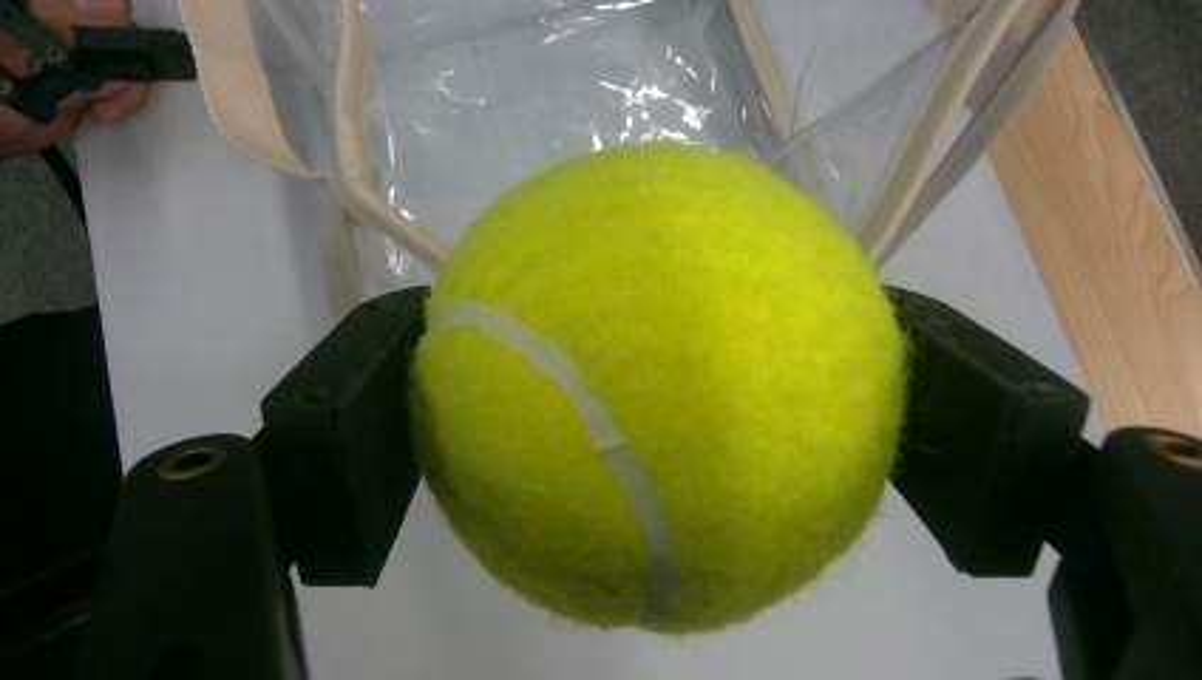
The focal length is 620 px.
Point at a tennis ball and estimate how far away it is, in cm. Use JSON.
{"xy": [656, 400], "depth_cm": 6.9}
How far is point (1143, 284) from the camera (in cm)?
34.2
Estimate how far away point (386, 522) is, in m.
0.08
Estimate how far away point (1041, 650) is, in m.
0.30
